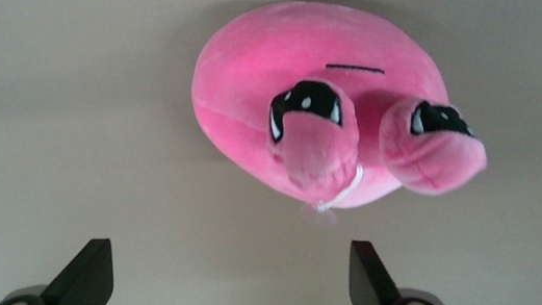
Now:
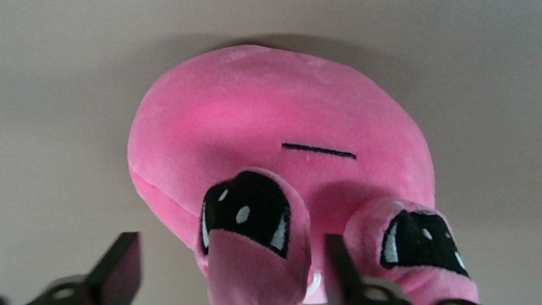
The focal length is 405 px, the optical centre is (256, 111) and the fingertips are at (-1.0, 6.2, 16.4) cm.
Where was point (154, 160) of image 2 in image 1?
[220, 91]
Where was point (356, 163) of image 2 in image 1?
[385, 77]
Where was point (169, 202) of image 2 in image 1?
[234, 124]
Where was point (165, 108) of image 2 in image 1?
[226, 51]
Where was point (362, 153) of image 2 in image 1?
[389, 69]
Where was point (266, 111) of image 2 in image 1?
[311, 42]
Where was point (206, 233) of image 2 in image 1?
[275, 127]
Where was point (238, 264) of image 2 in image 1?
[309, 129]
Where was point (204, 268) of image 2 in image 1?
[274, 157]
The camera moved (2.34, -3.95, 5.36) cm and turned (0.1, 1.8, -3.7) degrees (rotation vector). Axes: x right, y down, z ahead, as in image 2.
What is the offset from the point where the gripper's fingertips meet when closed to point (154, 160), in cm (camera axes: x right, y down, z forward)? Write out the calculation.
Match in image 1: (220, 91)
Lens distortion: small
With the camera's turn undone = (220, 91) rotated by (-0.1, -1.8, 3.7) degrees = (208, 89)
Parallax in y = 89 - 160 = -71 px
Pixels from centre = 89 - 111 = -22 px
Depth = (focal length × move down - pixels from centre × move ahead) / parallax = (405 × (-3.95) - (-22) × 5.36) / (-71) = (-1599.75 - (-117.92)) / (-71) = -1481.83 / (-71) = 20.9 cm
Right of the camera = (x - centre x) × depth / focal length = (154 - 256) × 20.9 / 405 = -5.3 cm
Down from the camera = (y - centre y) × depth / focal length = (160 - 111) × 20.9 / 405 = 2.5 cm
Offset = (right, down, depth) - fingertips = (-5.3, 2.5, 20.9) - (-1.0, 6.2, 16.4) = (-4.3, -3.7, 4.5) cm
Between the fingers? no
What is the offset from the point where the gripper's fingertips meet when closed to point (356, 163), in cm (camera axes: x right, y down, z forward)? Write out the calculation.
Match in image 1: (385, 77)
Lens distortion: small
With the camera's turn undone = (385, 77) rotated by (-0.1, -1.8, 3.7) degrees = (373, 86)
Parallax in y = 86 - 163 = -77 px
Pixels from centre = 86 - 111 = -25 px
Depth = (focal length × move down - pixels from centre × move ahead) / parallax = (405 × (-3.95) - (-25) × 5.36) / (-77) = (-1599.75 - (-134)) / (-77) = -1465.75 / (-77) = 19.0 cm
Right of the camera = (x - centre x) × depth / focal length = (356 - 256) × 19.0 / 405 = 4.7 cm
Down from the camera = (y - centre y) × depth / focal length = (163 - 111) × 19.0 / 405 = 2.4 cm
Offset = (right, down, depth) - fingertips = (4.7, 2.4, 19.0) - (-1.0, 6.2, 16.4) = (5.7, -3.8, 2.6) cm
Between the fingers? no
